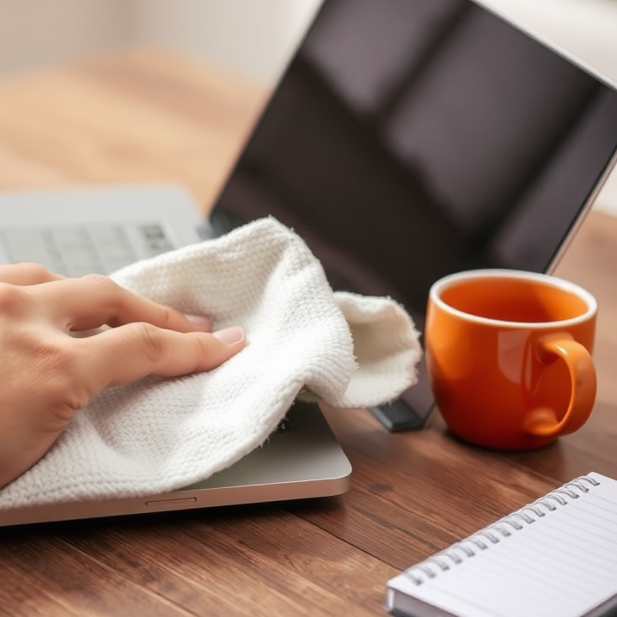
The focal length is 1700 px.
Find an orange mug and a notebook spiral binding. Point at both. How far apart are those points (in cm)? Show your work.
Orange mug: at (510, 356), depth ≈ 80.3 cm
Notebook spiral binding: at (498, 530), depth ≈ 74.5 cm
Gap across the image ≈ 7.6 cm
Depth gap = 80.3 − 74.5 = 5.8 cm
Straight-line distance = √(gap across the image² + depth gap²) = √(7.6² + 5.8²) = 9.6 cm
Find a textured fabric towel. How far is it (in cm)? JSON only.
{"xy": [239, 387], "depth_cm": 79.2}
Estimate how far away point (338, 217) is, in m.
0.968
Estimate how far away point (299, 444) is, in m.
0.801
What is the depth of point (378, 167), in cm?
96.2
